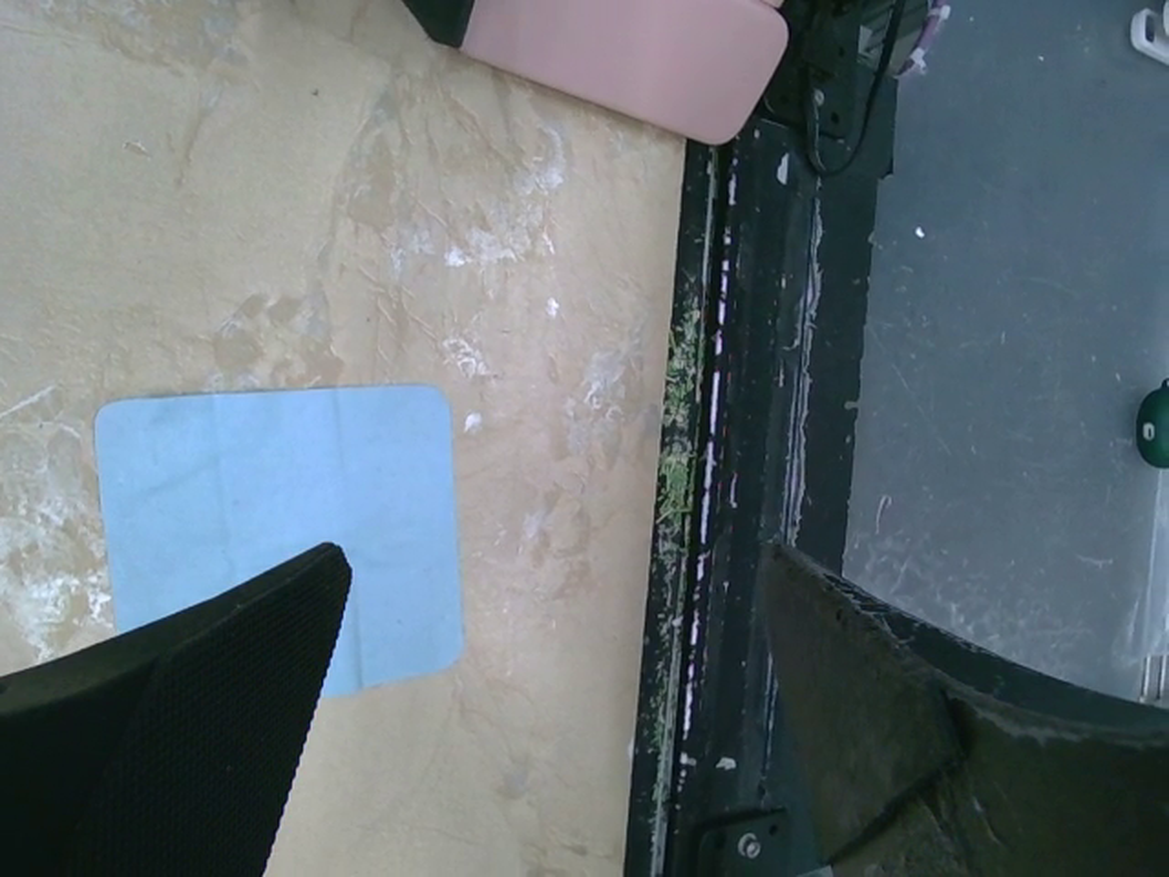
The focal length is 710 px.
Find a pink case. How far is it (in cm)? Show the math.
Position in the image: (684, 64)
Edge pixels: (510, 72), (773, 72)
Size in the image = 773 − 510 = 263 px
True size ≈ 13.3 cm
Distance = focal length × true size / size in the image = 710 × 13.3 / 263 = 35.9 cm
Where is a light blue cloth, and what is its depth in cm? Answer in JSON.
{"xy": [225, 483], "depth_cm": 28.9}
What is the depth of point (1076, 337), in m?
0.560
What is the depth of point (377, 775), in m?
0.326
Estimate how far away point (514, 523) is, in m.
0.351
